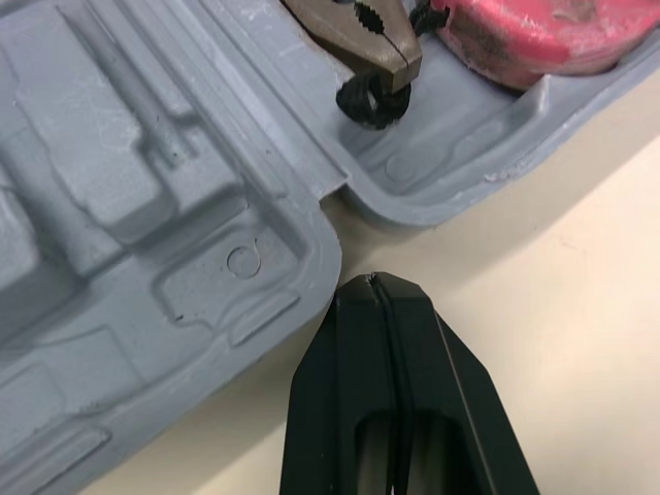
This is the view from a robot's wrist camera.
How far from the camera would you say the surface at column 558, row 21 is in millimeters? Answer: 102
please estimate depth for the surface at column 265, row 303
I need it in millimeters. Answer: 84
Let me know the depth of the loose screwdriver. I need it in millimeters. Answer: not in view
What's the depth to the hinge in millimeters? Answer: 95
